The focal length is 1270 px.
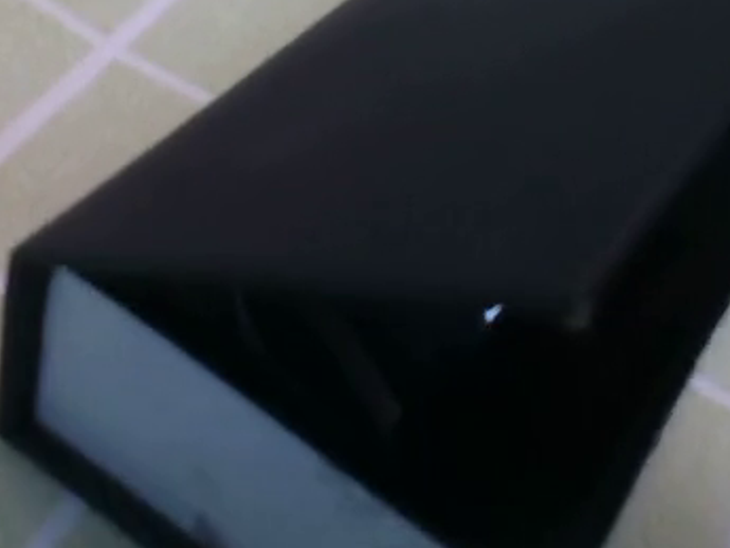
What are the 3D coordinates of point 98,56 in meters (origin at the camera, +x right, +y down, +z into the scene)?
(-0.042, -0.034, 0.202)

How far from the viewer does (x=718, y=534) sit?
181 mm

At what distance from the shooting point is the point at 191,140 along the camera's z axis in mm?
127

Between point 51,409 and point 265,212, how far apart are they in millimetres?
48

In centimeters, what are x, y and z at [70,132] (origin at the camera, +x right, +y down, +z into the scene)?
(-4.3, -2.1, 19.1)

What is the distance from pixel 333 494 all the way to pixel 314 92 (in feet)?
0.137

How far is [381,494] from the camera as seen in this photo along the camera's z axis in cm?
12.9

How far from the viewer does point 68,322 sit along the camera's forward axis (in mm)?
124

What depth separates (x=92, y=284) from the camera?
116 millimetres

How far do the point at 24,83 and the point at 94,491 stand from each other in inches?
2.75

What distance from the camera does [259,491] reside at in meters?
0.139

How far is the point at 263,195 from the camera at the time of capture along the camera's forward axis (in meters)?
0.117

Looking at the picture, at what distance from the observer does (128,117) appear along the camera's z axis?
0.196 meters

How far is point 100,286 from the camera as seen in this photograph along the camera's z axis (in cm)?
11.6

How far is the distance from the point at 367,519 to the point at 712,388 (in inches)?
3.41

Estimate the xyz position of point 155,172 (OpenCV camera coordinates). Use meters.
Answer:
(-0.020, -0.010, 0.123)
